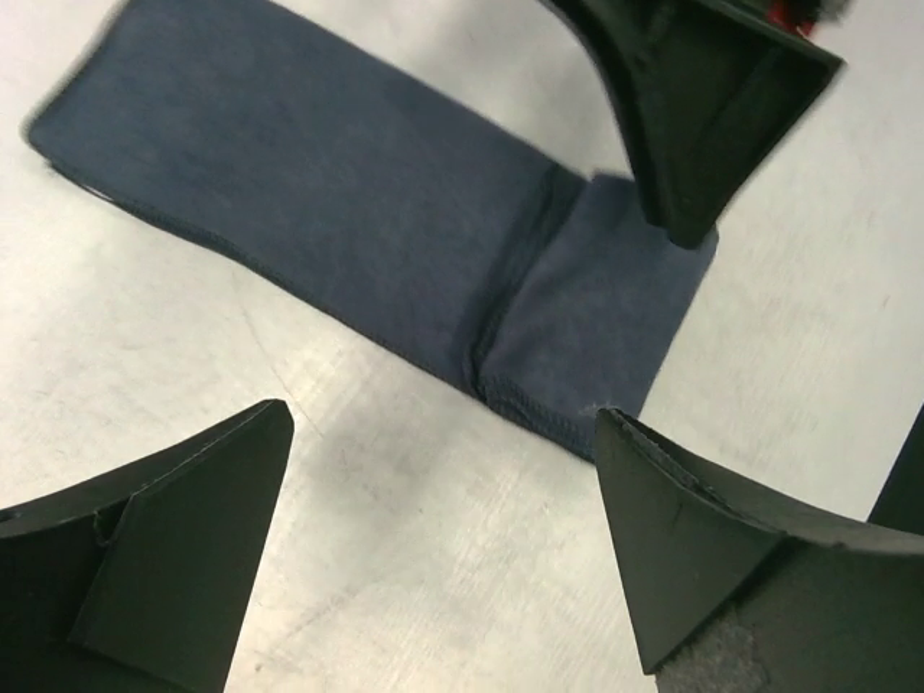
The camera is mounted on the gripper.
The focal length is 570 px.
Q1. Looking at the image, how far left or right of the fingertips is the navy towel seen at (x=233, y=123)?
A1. Left: 12.4 centimeters.

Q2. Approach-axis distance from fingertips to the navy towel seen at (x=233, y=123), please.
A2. 21.4 centimeters.

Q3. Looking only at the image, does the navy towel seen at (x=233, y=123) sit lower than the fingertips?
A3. No.

